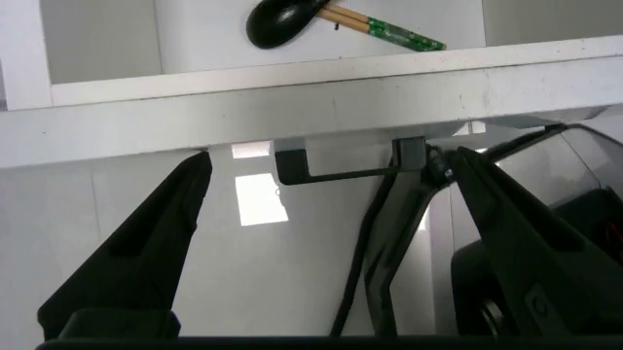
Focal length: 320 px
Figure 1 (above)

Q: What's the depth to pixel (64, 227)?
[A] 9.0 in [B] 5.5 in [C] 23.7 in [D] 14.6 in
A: [C] 23.7 in
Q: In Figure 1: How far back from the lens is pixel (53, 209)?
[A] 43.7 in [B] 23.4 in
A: [B] 23.4 in
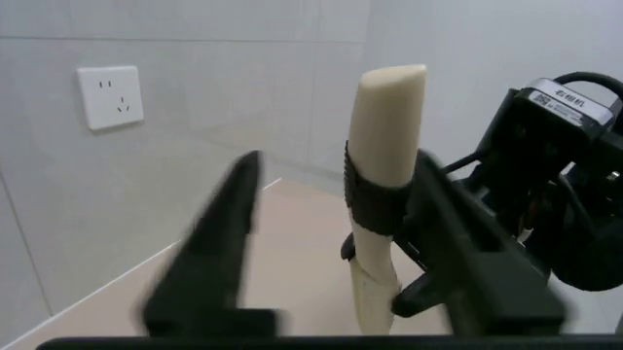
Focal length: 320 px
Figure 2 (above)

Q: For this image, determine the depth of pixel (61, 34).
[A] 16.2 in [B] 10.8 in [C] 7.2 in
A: [A] 16.2 in
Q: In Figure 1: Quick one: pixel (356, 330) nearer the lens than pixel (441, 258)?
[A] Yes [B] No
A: [B] No
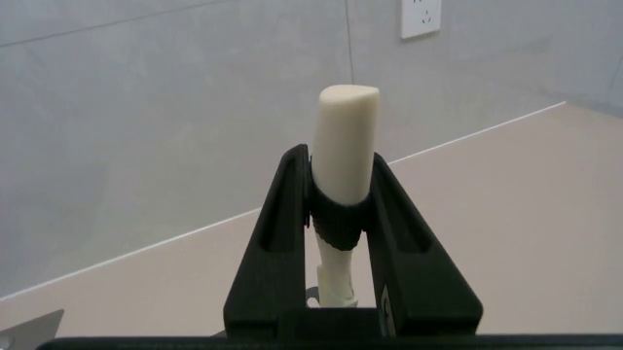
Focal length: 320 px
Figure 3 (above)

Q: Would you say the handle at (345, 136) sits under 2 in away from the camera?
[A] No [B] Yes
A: [A] No
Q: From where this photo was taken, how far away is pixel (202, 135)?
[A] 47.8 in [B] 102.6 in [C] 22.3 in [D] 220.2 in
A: [C] 22.3 in
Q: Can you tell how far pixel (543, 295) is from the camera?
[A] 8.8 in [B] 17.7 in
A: [B] 17.7 in
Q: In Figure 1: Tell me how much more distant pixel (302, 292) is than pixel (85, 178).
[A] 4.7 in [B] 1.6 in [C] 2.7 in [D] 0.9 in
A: [A] 4.7 in
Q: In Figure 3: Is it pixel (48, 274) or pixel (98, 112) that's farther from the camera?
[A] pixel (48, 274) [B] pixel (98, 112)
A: [A] pixel (48, 274)
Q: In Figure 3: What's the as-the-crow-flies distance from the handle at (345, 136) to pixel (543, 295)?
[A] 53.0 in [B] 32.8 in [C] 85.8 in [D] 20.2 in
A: [D] 20.2 in
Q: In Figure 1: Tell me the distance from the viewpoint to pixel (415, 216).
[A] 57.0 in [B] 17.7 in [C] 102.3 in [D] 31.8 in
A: [B] 17.7 in
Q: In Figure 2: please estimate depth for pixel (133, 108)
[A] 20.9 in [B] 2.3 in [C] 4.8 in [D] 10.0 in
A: [A] 20.9 in
